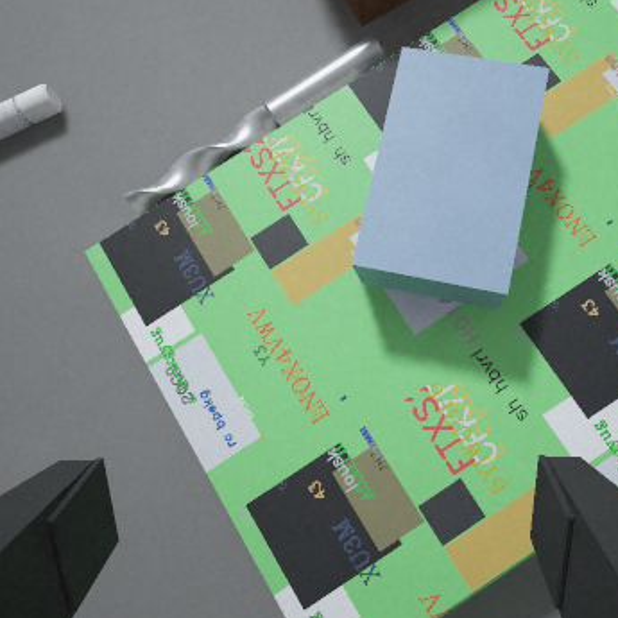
In tool coordinates, the vertical delta from the gripper's pointing axis to the book seen at (602, 332) is 0.6 cm up.
To center the block seen at (452, 178) on the tool axis, the gripper moves 2.9 cm to the right and 4.8 cm up.
Centering the tool tip on pixel (76, 348) calls for a sideways translation of 9.3 cm to the left.
